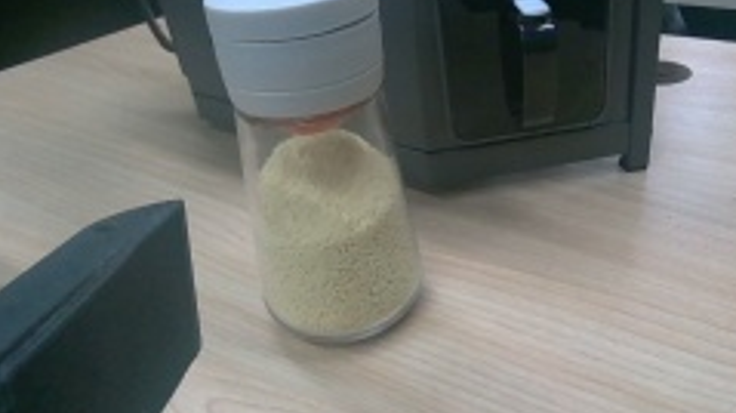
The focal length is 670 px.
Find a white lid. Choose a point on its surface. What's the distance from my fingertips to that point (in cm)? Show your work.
Where the fingertips would meet: pixel (501, 218), depth ≈ 11.2 cm
White lid: pixel (294, 20), depth ≈ 22.8 cm
Forward = object depth - fingertip depth = 22.8 - 11.2 = 11.6 cm
Right of the fingertips ≈ -6.1 cm
Down from the fingertips ≈ -6.0 cm
Total distance = √(forward² + right² + down²) = √(11.6² + (-6.1)² + (-6.0)²) = 14.4 cm
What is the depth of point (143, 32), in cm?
83.3
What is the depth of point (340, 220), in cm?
26.8
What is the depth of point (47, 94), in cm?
65.0
